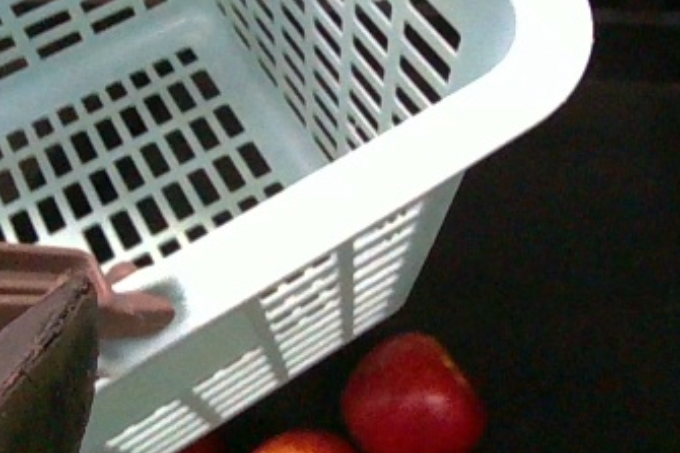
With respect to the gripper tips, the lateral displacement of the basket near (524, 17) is 3 cm to the right.
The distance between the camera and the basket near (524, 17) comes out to 19 cm.
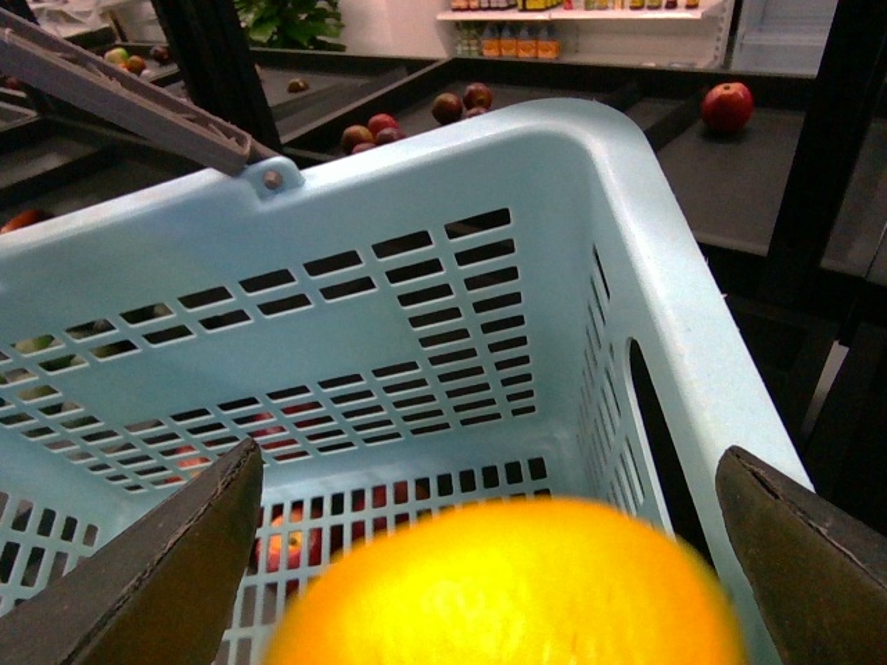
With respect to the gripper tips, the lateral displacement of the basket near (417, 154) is 2 cm to the left.
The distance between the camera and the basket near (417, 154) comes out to 20 cm.
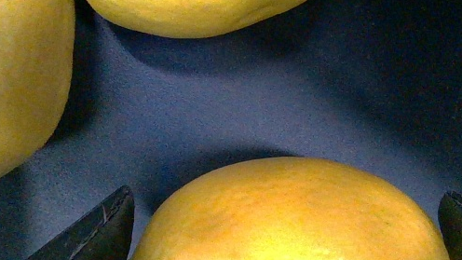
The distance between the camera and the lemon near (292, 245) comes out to 7 cm.
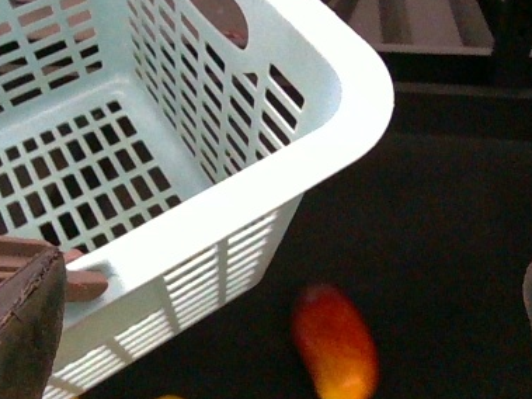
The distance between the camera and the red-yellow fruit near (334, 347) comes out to 46 cm.
